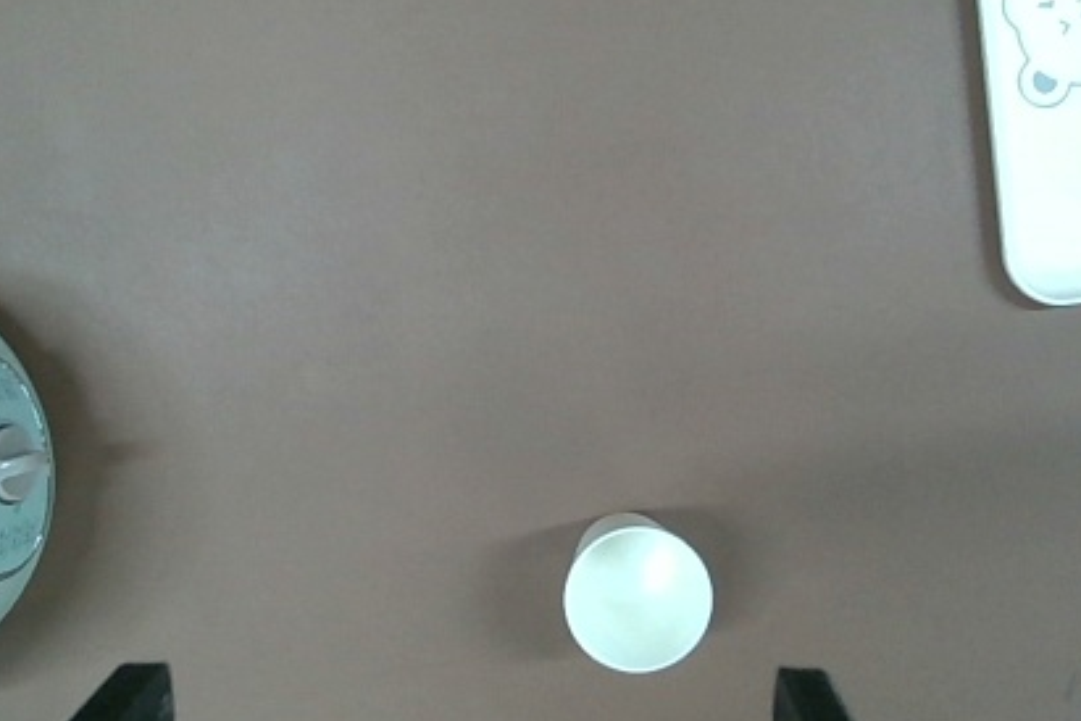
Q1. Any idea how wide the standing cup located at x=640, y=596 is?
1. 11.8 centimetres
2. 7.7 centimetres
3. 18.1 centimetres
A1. 2

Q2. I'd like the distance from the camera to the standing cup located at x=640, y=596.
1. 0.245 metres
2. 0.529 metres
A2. 2

